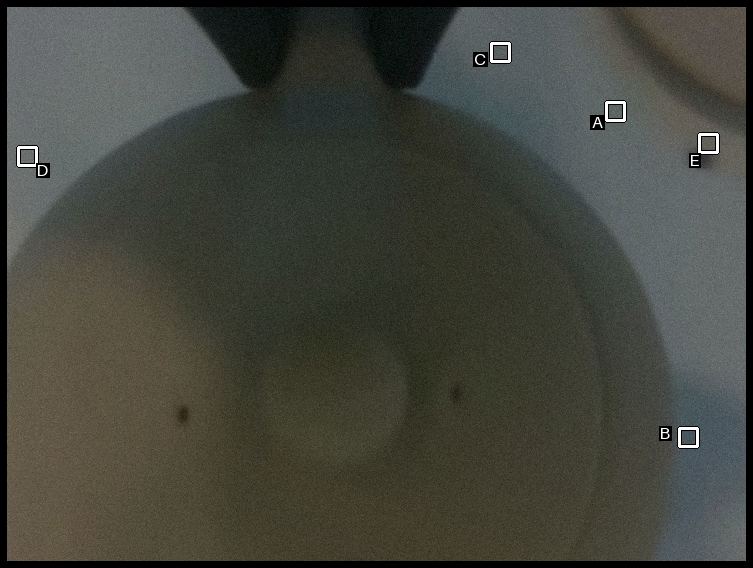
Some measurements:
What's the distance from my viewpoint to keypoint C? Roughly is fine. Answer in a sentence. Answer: From where the picture was taken, keypoint C is about 26cm away.
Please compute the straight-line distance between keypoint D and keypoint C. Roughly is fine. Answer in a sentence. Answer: The vector from keypoint D to keypoint C has a length of 13cm.
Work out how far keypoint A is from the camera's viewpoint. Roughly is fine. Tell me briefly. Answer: Keypoint A appears at a camera distance of 27cm.
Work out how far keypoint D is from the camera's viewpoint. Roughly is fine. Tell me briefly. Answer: Judging by eye, keypoint D is 21cm from the camera.
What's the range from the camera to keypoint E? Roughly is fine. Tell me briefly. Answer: Keypoint E lies at roughly 27cm from the camera.
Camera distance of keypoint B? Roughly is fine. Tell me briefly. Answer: In camera coordinates, keypoint B has a depth of 25cm.
